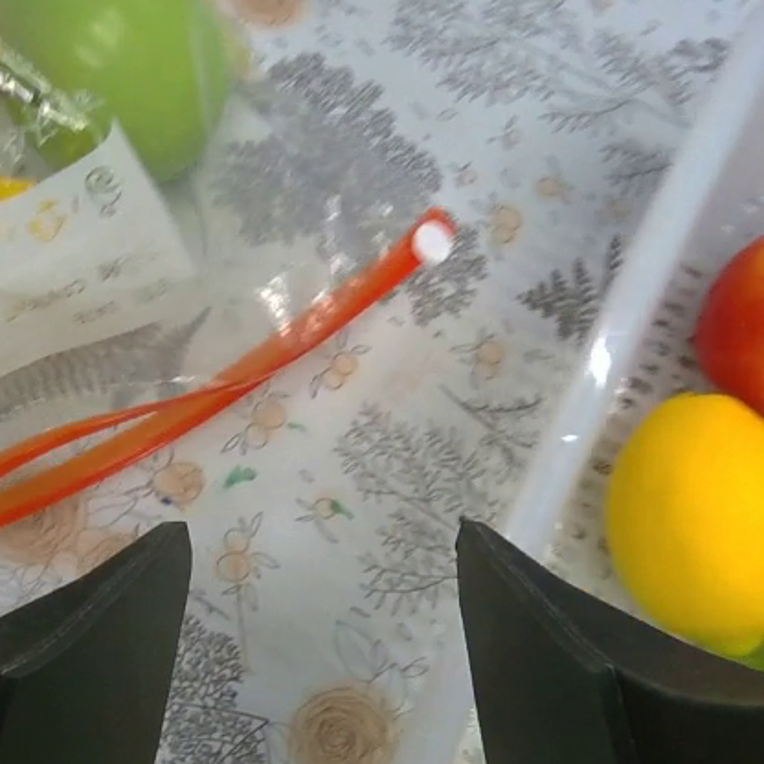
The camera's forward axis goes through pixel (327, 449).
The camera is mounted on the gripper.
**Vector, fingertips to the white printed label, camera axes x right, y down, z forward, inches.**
-3.1, -3.0, 2.9

